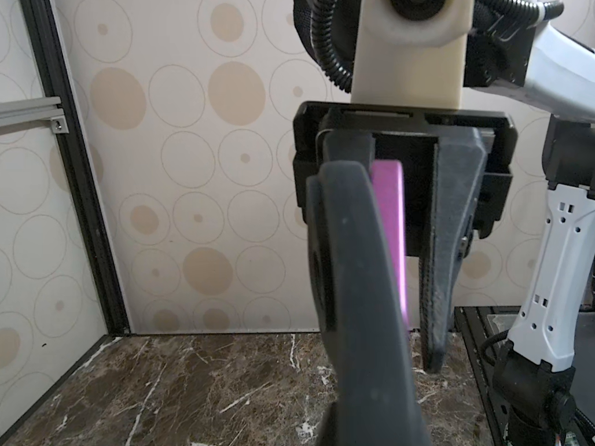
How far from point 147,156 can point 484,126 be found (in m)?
0.74

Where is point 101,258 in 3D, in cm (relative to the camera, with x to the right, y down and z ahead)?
(-38.2, 6.4, 87.8)

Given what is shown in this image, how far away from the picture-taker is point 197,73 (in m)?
0.73

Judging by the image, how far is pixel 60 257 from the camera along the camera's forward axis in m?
0.82

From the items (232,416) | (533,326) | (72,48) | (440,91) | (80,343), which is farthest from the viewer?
(80,343)

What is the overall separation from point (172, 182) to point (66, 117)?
0.20 metres

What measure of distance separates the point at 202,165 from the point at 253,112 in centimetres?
14.3

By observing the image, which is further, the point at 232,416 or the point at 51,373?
the point at 51,373

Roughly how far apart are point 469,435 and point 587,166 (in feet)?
1.23

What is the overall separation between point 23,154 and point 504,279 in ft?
2.95

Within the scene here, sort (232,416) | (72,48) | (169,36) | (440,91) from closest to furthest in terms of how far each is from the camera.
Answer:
(440,91) → (232,416) → (169,36) → (72,48)

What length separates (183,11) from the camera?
0.70 meters

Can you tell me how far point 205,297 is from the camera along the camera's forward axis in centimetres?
89.3

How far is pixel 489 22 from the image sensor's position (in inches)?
8.76

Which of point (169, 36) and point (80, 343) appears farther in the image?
point (80, 343)

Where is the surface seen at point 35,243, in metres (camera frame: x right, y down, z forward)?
(-0.438, 0.030, 0.768)

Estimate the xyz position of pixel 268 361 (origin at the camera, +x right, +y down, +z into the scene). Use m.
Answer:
(-0.043, 0.229, 0.729)

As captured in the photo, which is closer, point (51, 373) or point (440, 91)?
point (440, 91)

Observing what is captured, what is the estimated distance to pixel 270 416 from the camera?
24.42 inches

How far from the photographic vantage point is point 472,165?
140 mm

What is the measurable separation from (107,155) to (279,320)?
45.7 cm

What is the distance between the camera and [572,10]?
0.56 meters

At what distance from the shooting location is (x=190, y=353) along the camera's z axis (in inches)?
31.05
